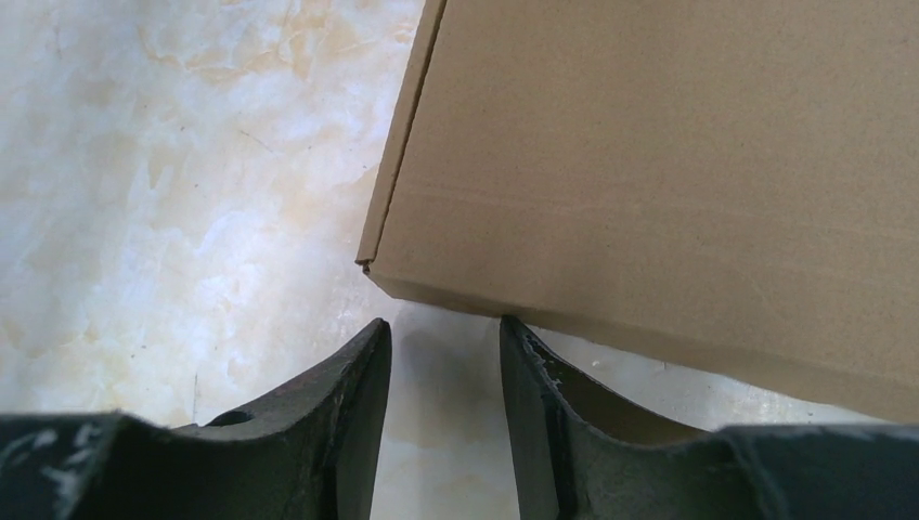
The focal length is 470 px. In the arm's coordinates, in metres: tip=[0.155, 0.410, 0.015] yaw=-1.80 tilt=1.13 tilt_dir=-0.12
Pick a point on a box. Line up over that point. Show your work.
Box: at (646, 192)
Going straight down, the gripper lands at: (452, 330)
Offset right in the picture ≈ 0.059 m
Offset up in the picture ≈ 0.031 m
Picture right, in the arm's axes = (cos(yaw), sin(yaw)) = (cos(-1.80), sin(-1.80)) = (-0.227, -0.974)
Picture up, in the arm's axes = (-sin(yaw), cos(yaw)) = (0.974, -0.227)
Move = offset right × picture right + offset up × picture up = 0.059 × (-0.227, -0.974) + 0.031 × (0.974, -0.227) = (0.017, -0.065) m
New position = tip + move = (0.155, 0.410) + (0.017, -0.065) = (0.172, 0.345) m
Distance to move = √(0.017² + (-0.065)²) = 0.067 m
Lined up to begin with (within 0.02 m)? 0.067 ≥ 0.02, so no
